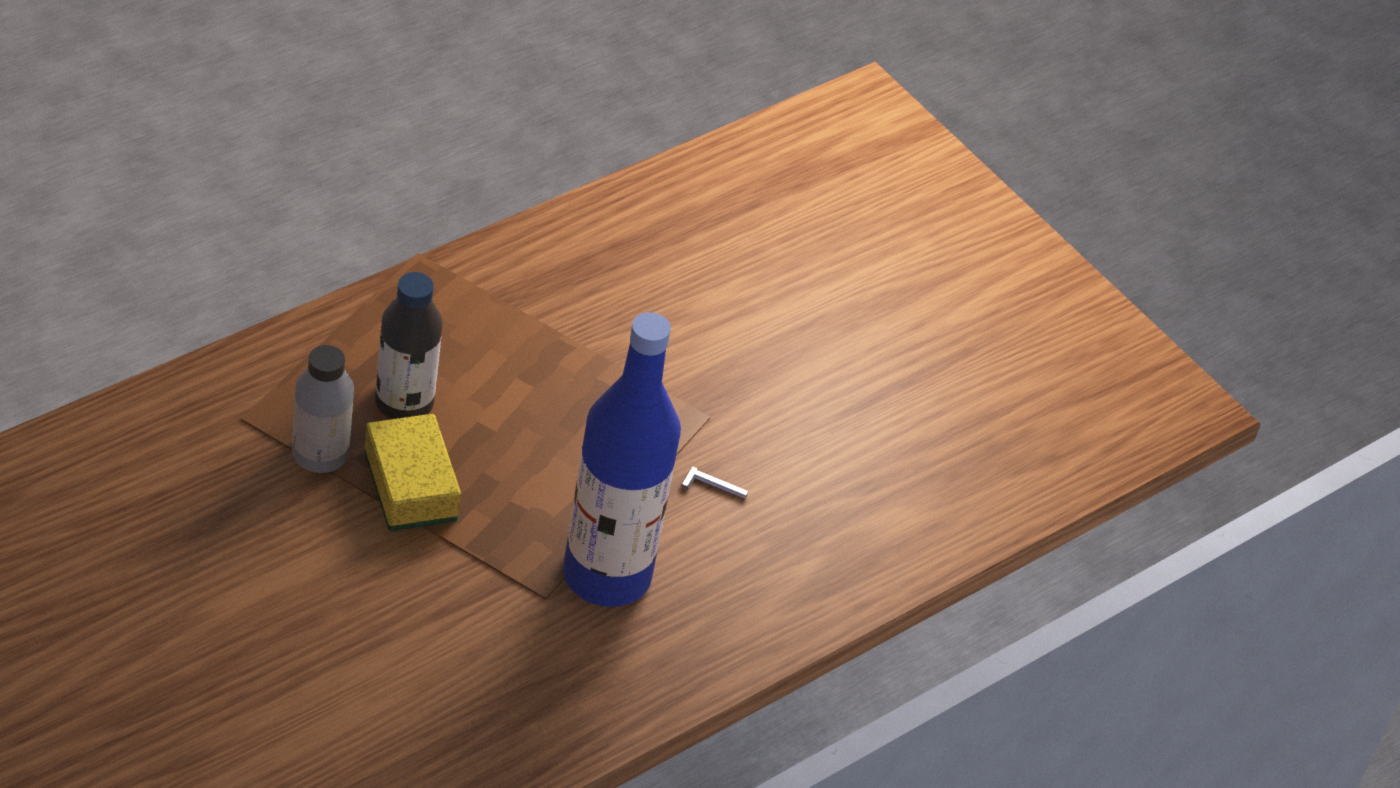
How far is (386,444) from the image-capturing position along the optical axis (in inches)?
105.18

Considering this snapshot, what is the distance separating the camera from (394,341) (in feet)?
8.770

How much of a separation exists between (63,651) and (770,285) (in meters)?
0.760

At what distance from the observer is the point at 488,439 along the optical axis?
2742 mm

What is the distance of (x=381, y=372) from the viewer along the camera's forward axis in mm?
2714

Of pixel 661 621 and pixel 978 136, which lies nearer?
pixel 661 621

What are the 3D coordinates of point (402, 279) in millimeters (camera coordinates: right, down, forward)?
(-251, -96, 2656)

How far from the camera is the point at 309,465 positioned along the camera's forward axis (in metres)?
2.685

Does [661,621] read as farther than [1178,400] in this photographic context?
No

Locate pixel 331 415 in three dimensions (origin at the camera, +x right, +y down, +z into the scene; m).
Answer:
(-0.308, 0.018, 2.639)

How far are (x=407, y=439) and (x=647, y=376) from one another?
30.6cm

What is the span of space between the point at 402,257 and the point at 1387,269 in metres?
1.266

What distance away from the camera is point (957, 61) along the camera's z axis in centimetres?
421.9

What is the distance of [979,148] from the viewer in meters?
4.107

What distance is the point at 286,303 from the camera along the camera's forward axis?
12.317ft

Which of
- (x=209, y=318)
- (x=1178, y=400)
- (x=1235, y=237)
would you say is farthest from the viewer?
(x=1235, y=237)

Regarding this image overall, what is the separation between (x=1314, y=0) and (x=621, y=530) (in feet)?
7.121
